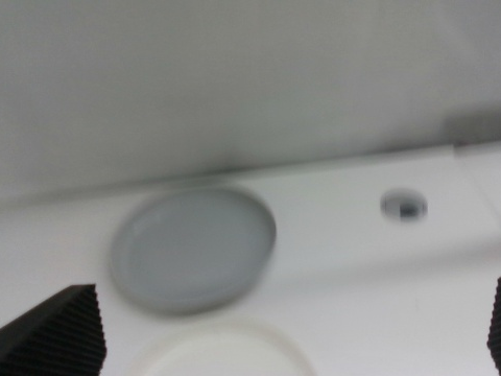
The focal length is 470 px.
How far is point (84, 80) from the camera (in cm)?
54.2
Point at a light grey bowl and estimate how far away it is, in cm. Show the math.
Location: (192, 245)
Edge pixels: (110, 267), (275, 235)
Size in pixels = sqrt((275 - 110)^2 + (267 - 235)^2) = 168 px
Real size: about 18.2 cm
Distance = focal length * real size / size in pixels = 470 * 18.2 / 168 = 50.9 cm
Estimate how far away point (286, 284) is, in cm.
48.9
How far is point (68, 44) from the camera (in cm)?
51.1
